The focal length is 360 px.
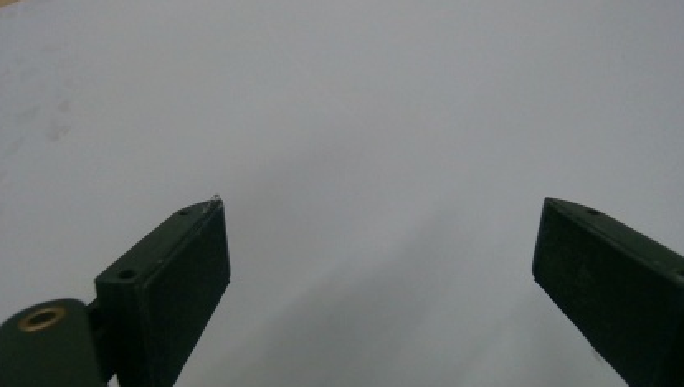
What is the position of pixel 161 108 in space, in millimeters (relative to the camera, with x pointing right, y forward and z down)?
(-105, 207, -49)

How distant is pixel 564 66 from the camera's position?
7.99 inches

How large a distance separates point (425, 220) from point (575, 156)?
3.19 inches

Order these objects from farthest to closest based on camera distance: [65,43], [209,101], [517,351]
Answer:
[65,43]
[209,101]
[517,351]

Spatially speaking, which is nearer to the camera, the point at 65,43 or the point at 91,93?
the point at 91,93

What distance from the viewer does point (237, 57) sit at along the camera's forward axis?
0.230 meters

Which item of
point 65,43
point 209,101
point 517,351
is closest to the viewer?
point 517,351

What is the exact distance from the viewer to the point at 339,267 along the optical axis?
144 millimetres

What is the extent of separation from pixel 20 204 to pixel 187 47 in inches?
5.26

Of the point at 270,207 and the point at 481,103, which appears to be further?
the point at 481,103

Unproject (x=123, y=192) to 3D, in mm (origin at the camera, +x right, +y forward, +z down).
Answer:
(-107, 174, 0)

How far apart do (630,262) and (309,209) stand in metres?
0.116

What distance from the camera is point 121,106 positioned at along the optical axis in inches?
8.25

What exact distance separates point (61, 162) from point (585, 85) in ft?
0.929

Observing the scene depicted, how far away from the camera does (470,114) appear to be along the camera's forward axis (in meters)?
0.187

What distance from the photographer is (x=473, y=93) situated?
0.196m

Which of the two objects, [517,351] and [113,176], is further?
[113,176]

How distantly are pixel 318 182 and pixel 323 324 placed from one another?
6.5cm

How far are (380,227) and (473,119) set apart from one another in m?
0.080

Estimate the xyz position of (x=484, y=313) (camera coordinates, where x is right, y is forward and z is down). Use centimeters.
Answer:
(5.2, 13.0, 4.4)

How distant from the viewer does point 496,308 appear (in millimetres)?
131

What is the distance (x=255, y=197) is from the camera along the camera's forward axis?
6.57 inches

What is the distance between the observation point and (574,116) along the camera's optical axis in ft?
0.596
